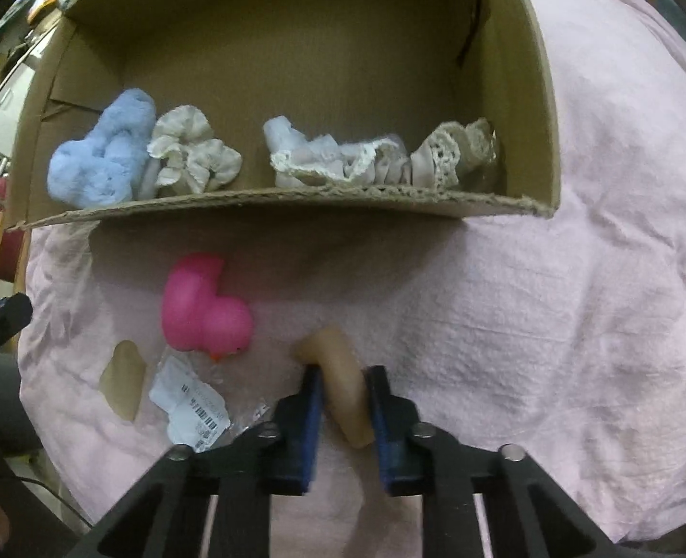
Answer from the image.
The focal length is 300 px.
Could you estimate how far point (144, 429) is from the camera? Around 134 millimeters.
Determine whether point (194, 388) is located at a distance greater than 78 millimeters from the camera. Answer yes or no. Yes.
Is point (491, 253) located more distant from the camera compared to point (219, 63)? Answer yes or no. No.
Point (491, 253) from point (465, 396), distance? Around 64 millimeters.
